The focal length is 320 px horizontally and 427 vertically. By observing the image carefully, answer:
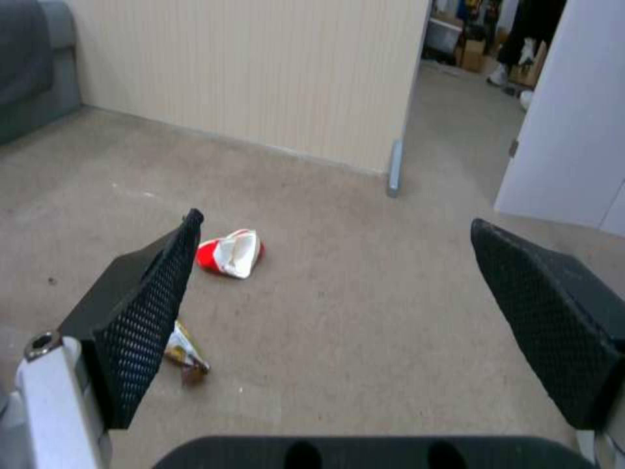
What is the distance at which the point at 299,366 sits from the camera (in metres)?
0.579

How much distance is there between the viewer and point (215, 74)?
1167mm

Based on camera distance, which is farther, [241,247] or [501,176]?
[501,176]

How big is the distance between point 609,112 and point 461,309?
758mm

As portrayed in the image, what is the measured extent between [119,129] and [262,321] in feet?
3.019

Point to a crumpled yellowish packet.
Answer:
(185, 353)

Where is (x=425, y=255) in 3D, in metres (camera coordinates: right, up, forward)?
(0.316, -0.042, 0.890)

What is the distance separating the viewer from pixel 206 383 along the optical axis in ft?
1.737

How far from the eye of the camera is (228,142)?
123.3 cm

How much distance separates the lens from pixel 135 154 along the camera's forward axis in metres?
1.060

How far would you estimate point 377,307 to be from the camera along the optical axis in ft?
2.353

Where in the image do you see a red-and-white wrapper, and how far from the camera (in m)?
(230, 253), 0.714 m

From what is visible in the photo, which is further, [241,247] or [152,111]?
[152,111]

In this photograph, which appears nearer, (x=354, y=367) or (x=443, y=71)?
(x=354, y=367)

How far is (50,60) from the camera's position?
1.045 metres

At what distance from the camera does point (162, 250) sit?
3.55 inches

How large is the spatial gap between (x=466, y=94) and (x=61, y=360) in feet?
9.936

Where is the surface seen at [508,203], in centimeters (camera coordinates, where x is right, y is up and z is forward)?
(70.7, 8.5, 114.0)

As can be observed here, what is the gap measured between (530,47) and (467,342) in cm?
307.0
